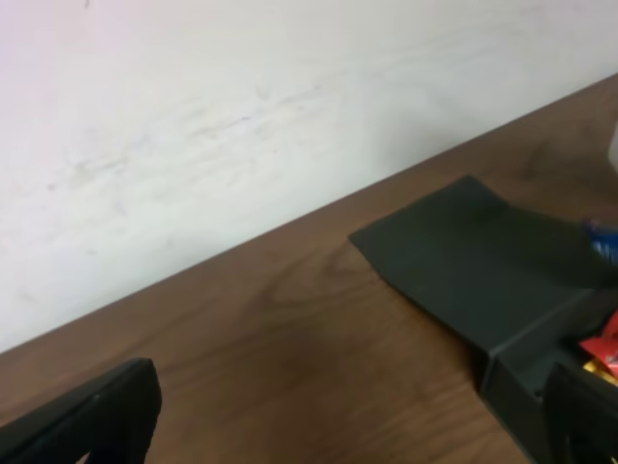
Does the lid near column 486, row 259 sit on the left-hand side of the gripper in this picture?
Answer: No
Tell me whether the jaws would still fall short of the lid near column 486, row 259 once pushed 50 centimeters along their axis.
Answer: No
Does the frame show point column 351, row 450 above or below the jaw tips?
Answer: Below
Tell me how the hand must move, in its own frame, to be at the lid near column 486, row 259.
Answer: 14.6 centimeters to the right, 14.7 centimeters down, 31.1 centimeters forward
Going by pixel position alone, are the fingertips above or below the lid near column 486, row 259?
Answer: Below
